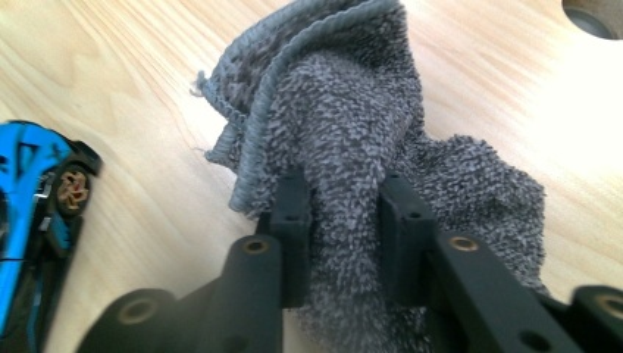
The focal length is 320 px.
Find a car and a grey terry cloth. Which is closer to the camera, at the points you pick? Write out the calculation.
Car: at (50, 163), depth ≈ 12.9 cm
Grey terry cloth: at (312, 87), depth ≈ 8.4 cm
Depths: 8.4 < 12.9
Closer to the camera: grey terry cloth
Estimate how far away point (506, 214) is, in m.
0.094
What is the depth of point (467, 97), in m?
0.179
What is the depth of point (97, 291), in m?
0.131
